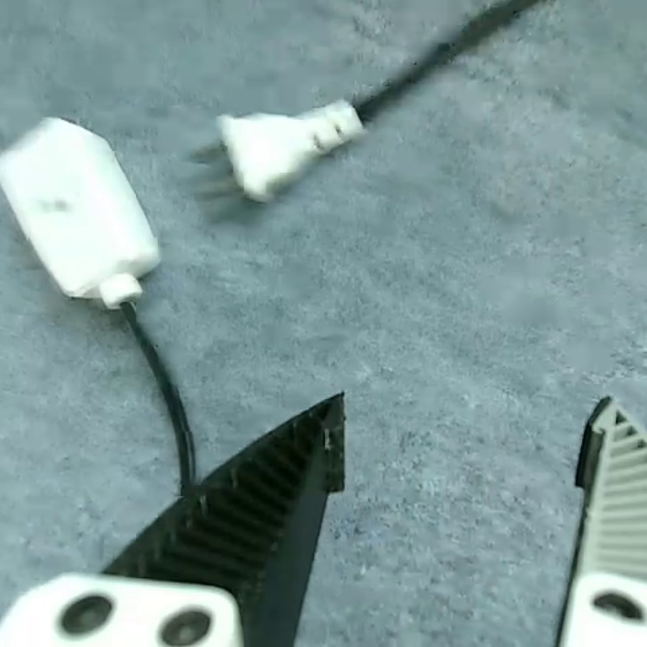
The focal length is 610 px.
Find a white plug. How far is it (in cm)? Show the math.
Position in the image: (72, 198)
Edges: (35, 129), (125, 299)
Apparent size = √((125 - 35)² + (299 - 129)²) = 192 px
True size ≈ 5.6 cm
Depth = focal length × true size / apparent size = 610 × 5.6 / 192 = 17.8 cm
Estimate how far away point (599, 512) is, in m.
0.097
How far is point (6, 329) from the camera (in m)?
0.197
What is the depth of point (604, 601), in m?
0.079
